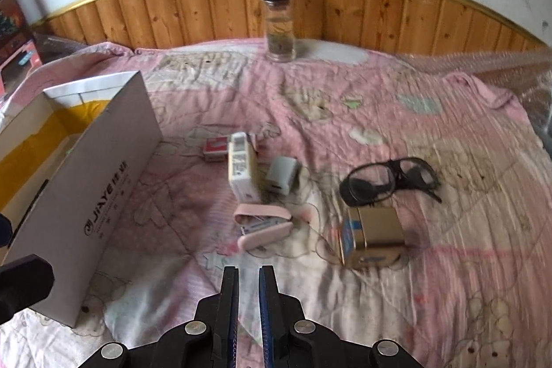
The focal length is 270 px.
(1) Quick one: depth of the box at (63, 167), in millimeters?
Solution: 211 millimeters.
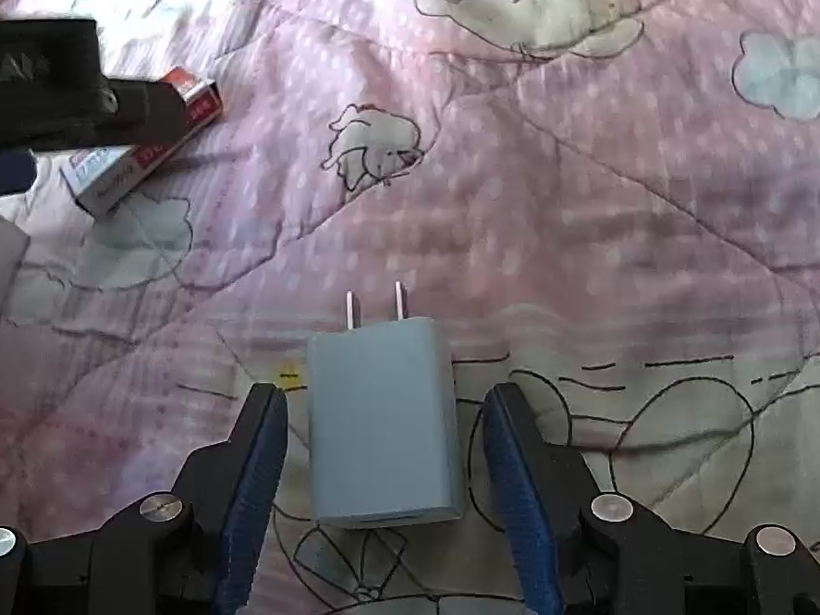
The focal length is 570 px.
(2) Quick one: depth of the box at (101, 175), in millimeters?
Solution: 201 millimeters.
